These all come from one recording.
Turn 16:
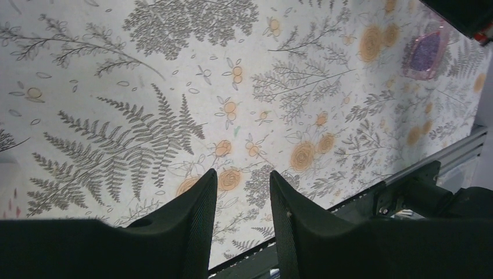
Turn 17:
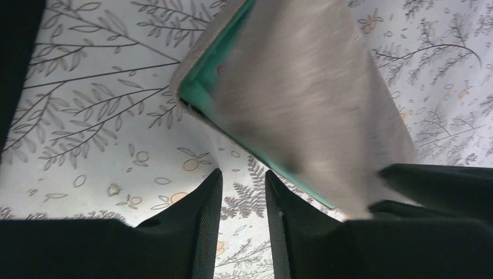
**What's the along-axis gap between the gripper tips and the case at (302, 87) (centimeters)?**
1.7 cm.

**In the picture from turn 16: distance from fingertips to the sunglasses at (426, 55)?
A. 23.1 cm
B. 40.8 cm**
B.

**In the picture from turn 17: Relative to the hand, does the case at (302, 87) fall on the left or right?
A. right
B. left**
A.

